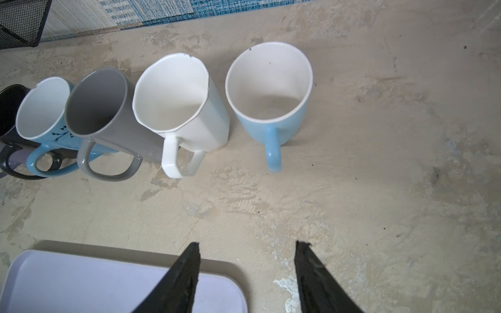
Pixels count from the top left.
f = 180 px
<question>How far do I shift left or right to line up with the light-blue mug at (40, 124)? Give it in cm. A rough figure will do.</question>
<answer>left 28 cm</answer>
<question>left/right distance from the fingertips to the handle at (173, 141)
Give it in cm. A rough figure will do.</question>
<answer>left 7 cm</answer>
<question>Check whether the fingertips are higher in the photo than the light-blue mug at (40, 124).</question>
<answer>no</answer>
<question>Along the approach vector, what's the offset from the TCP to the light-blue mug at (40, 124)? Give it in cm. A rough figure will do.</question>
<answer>17 cm</answer>
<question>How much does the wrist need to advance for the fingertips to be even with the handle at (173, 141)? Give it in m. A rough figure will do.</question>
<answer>0.10 m</answer>
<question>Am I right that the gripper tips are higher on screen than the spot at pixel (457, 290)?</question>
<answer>yes</answer>
